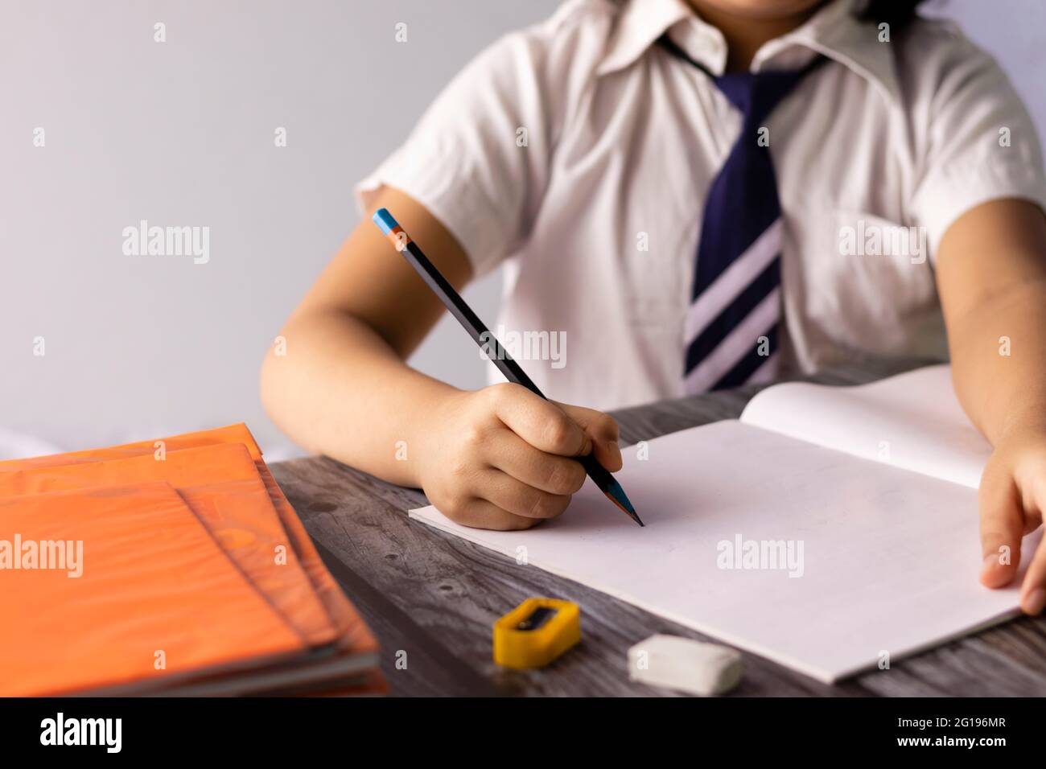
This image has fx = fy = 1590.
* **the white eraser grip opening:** 0.017 meters
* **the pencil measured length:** 0.168 meters
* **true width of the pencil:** 0.006 meters
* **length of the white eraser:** 0.036 meters
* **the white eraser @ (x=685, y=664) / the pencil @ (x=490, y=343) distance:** 0.190 meters
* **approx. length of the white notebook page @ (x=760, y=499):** 0.227 meters
